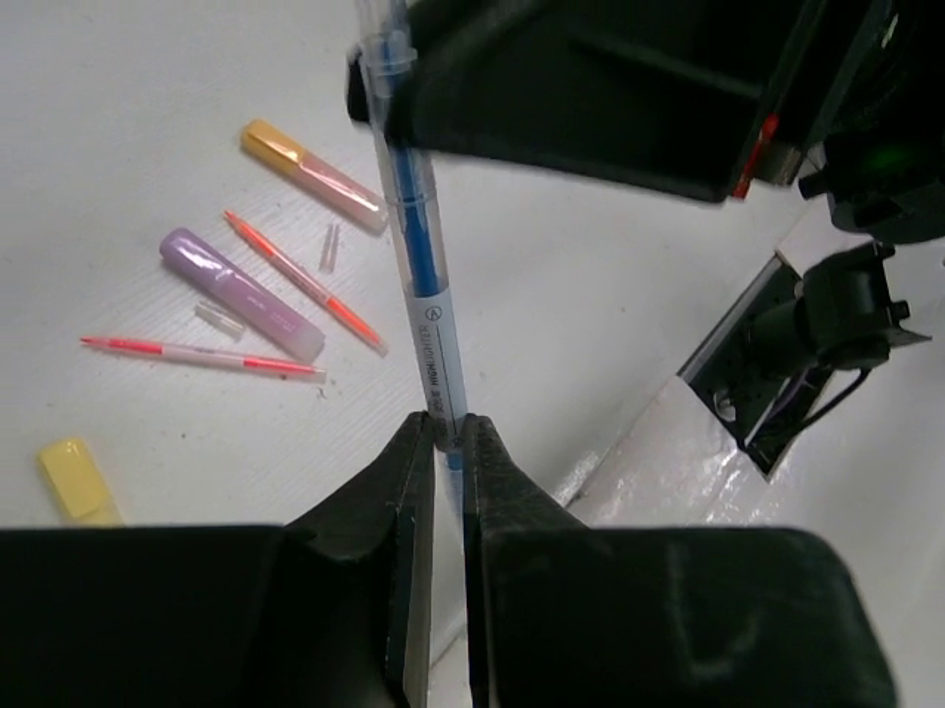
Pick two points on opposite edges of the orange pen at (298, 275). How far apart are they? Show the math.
True size ≈ 14.6 cm
Edges: (225, 213), (387, 351)
Size in pixels = sqrt((387 - 225)^2 + (351 - 213)^2) = 213 px
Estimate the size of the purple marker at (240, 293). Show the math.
True size ≈ 12.1 cm
Edges: (164, 238), (319, 350)
Size in pixels = sqrt((319 - 164)^2 + (350 - 238)^2) = 191 px
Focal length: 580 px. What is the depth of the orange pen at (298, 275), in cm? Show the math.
Distance from the camera = focal length * true size / size in pixels = 580 * 14.6 / 213 = 39.8 cm
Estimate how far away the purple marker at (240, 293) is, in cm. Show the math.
Distance from the camera = focal length * true size / size in pixels = 580 * 12.1 / 191 = 36.7 cm
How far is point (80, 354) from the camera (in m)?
0.345
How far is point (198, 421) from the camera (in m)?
0.360
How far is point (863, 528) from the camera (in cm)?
53.9
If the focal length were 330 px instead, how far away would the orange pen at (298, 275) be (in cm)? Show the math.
Distance from the camera = focal length * true size / size in pixels = 330 * 14.6 / 213 = 22.6 cm
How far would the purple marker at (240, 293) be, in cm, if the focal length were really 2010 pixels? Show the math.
Distance from the camera = focal length * true size / size in pixels = 2010 * 12.1 / 191 = 127.3 cm
